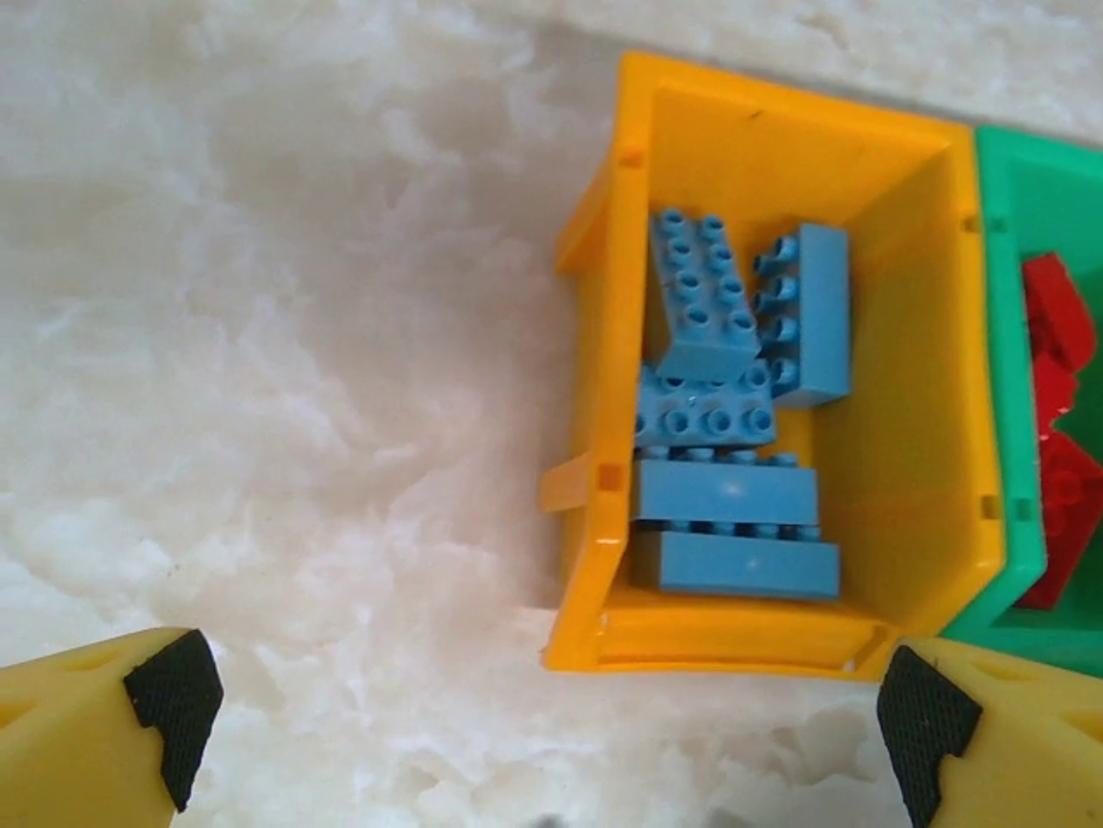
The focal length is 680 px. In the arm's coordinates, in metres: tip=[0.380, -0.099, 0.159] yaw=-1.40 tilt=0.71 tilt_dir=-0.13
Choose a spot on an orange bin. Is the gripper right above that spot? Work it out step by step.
Orange bin: at (767, 156)
Where the gripper would land: (440, 608)
Gap right in the picture ≈ 0.094 m
Gap up in the picture ≈ 0.146 m
Picture right, in the arm's axes = (cos(yaw), sin(yaw)) = (cos(-1.40), sin(-1.40)) = (0.170, -0.985)
Picture up, in the arm's axes = (-sin(yaw), cos(yaw)) = (0.985, 0.170)
Move = gap right * picture right + gap up * picture up = 0.094 * (0.170, -0.985) + 0.146 * (0.985, 0.170) = (0.160, -0.068) m
New position = tip + move = (0.380, -0.099) + (0.160, -0.068) = (0.540, -0.167) m
Distance to move = sqrt(0.160^2 + (-0.068)^2) = 0.174 m
Lined up (within 0.02 m)? 0.174 >= 0.02, so no
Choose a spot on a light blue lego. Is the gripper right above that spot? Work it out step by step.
Light blue lego: at (802, 301)
Where the gripper would land: (440, 608)
Gap right in the picture ≈ 0.121 m
Gap up in the picture ≈ 0.108 m
Picture right, in the arm's axes = (cos(yaw), sin(yaw)) = (cos(-1.40), sin(-1.40)) = (0.170, -0.985)
Picture up, in the arm's axes = (-sin(yaw), cos(yaw)) = (0.985, 0.170)
Move = gap right * picture right + gap up * picture up = 0.121 * (0.170, -0.985) + 0.108 * (0.985, 0.170) = (0.127, -0.101) m
New position = tip + move = (0.380, -0.099) + (0.127, -0.101) = (0.507, -0.200) m
Distance to move = sqrt(0.127^2 + (-0.101)^2) = 0.162 m
Lined up (within 0.02 m)? 0.162 >= 0.02, so no
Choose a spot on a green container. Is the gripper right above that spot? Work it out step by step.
Green container: at (1040, 181)
Where the gripper would land: (440, 608)
Gap right in the picture ≈ 0.188 m
Gap up in the picture ≈ 0.142 m
Picture right, in the arm's axes = (cos(yaw), sin(yaw)) = (cos(-1.40), sin(-1.40)) = (0.170, -0.985)
Picture up, in the arm's axes = (-sin(yaw), cos(yaw)) = (0.985, 0.170)
Move = gap right * picture right + gap up * picture up = 0.188 * (0.170, -0.985) + 0.142 * (0.985, 0.170) = (0.172, -0.161) m
New position = tip + move = (0.380, -0.099) + (0.172, -0.161) = (0.552, -0.260) m
Distance to move = sqrt(0.172^2 + (-0.161)^2) = 0.236 m
Lined up (within 0.02 m)? 0.236 >= 0.02, so no
